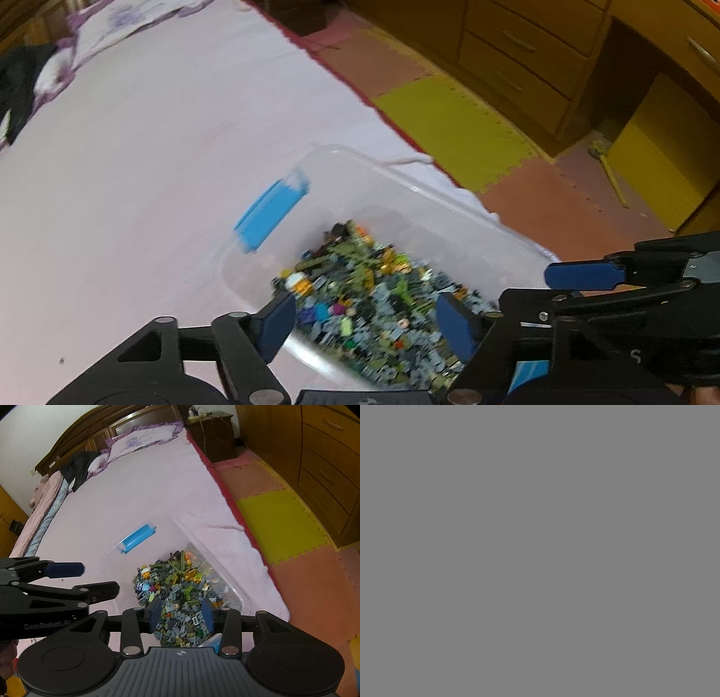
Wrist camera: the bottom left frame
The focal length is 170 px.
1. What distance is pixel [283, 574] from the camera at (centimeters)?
I'd say 75.8 centimeters.
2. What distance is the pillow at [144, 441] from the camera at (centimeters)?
I'd say 119.6 centimeters.
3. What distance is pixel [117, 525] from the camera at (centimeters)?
I'd say 60.0 centimeters.
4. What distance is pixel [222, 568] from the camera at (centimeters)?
I'd say 37.8 centimeters.
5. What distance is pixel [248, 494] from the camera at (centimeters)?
I'd say 112.6 centimeters.
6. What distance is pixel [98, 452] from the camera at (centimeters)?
I'd say 127.2 centimeters.
